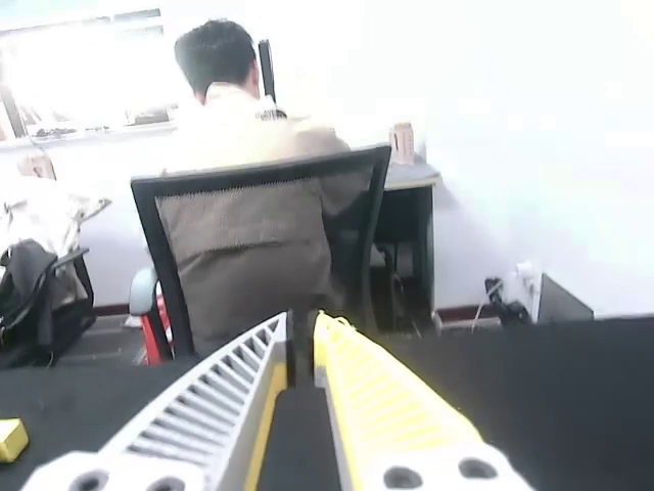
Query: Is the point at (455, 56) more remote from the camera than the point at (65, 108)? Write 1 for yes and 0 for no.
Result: 0
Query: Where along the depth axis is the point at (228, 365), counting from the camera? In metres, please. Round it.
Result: 0.1 m
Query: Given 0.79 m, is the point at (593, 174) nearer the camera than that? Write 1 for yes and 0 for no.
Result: 0
